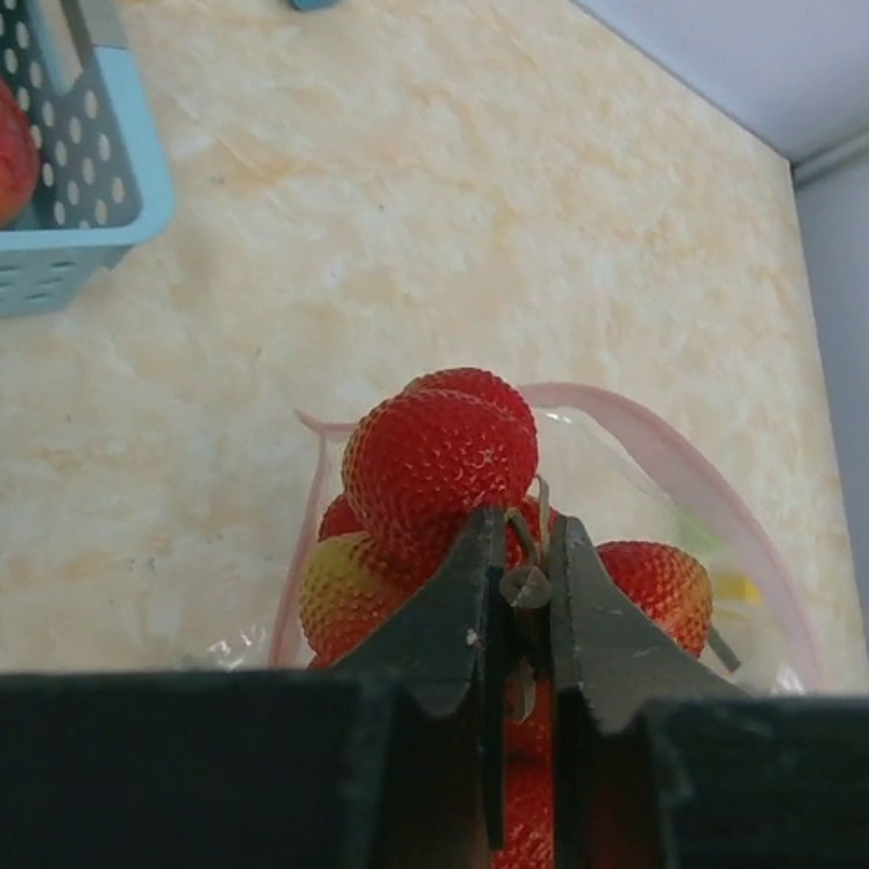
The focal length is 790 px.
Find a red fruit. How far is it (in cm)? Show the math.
Location: (656, 571)
Endpoints: (623, 542), (710, 624)
Apparent size = sqrt((710 - 623)^2 + (624 - 542)^2) = 120 px
Actual size: about 2.4 cm
Depth = focal length * actual size / apparent size = 790 * 2.4 / 120 = 15.8 cm
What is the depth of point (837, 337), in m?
0.780
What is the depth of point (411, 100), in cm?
44.9
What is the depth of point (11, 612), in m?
0.261
